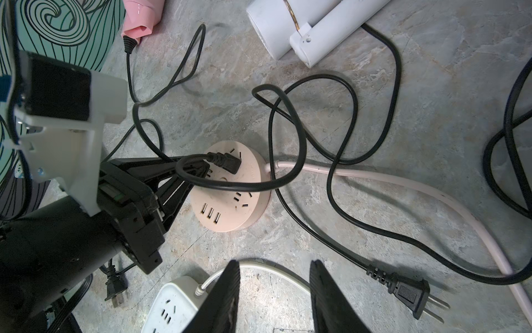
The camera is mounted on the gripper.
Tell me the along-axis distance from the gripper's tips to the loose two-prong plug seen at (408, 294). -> Close to 1.4 inches.
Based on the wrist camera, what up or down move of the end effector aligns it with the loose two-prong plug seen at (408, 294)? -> That's 3.0 inches down, gripper frame.
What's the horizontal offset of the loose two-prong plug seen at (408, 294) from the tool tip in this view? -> 4.6 inches to the right, approximately.
